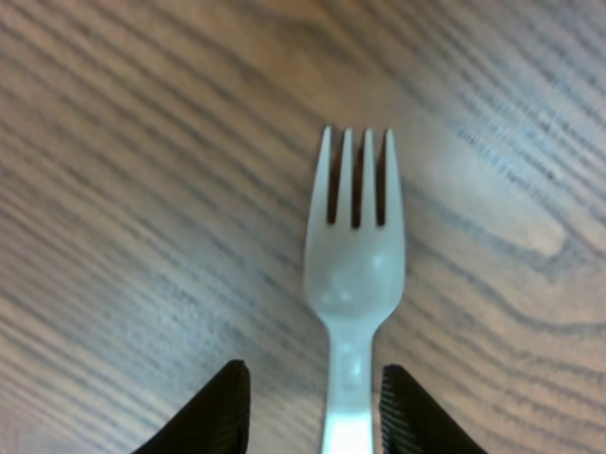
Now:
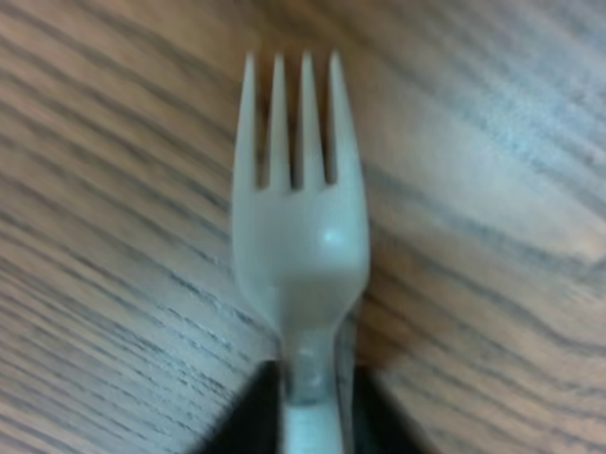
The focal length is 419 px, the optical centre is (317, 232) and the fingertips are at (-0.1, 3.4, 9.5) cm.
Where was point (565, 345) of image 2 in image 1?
[522, 321]
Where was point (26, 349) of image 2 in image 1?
[82, 291]
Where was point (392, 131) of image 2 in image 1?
[403, 140]
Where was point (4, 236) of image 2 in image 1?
[79, 195]
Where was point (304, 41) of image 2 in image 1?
[342, 65]
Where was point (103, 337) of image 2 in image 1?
[148, 287]
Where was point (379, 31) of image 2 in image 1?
[400, 63]
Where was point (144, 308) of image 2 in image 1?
[186, 264]
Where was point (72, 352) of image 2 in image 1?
[120, 297]
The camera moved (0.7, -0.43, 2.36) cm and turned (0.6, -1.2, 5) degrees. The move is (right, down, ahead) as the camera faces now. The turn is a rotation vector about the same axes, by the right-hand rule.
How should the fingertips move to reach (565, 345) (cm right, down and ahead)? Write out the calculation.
In image 1: (522, 321)
Lens distortion: small
Corrected for the turn = (522, 321) rotated by (-0.6, 1.2, -5) degrees = (541, 308)
Disparity in y = 308 - 345 = -37 px
Pixels from centre = 308 - 232 = 76 px
Depth = (focal length · move down - pixels from centre · move ahead) / disparity = (419 · (-0.43) - 76 · 2.36) / (-37) = (-180.17 - 179.36) / (-37) = -359.53 / (-37) = 9.7 cm
Right of the camera = (x - centre x) · depth / focal length = (565 - 317) · 9.7 / 419 = 5.7 cm
Down from the camera = (y - centre y) · depth / focal length = (345 - 232) · 9.7 / 419 = 2.6 cm
From the fingertips = (right, down, depth) - fingertips = (5.7, 2.6, 9.7) - (-0.1, 3.4, 9.5) = (5.8, -0.8, 0.2) cm
Between the fingers? no
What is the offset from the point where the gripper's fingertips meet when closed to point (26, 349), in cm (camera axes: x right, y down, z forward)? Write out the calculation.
In image 1: (82, 291)
Lens distortion: small
Corrected for the turn = (82, 291) rotated by (-0.6, 1.2, -5) degrees = (99, 314)
Disparity in x = 99 - 26 = 73 px
Pixels from centre = 99 - 317 = -218 px
Depth = (focal length · move right - pixels from centre · move ahead) / disparity = (419 · 0.7 - (-218) · 2.36) / 73 = (293.3 - (-514.48)) / 73 = 807.78 / 73 = 11.1 cm
Right of the camera = (x - centre x) · depth / focal length = (26 - 317) · 11.1 / 419 = -7.7 cm
Down from the camera = (y - centre y) · depth / focal length = (349 - 232) · 11.1 / 419 = 3.1 cm
From the fingertips = (right, down, depth) - fingertips = (-7.7, 3.1, 11.1) - (-0.1, 3.4, 9.5) = (-7.6, -0.3, 1.6) cm
Between the fingers? no
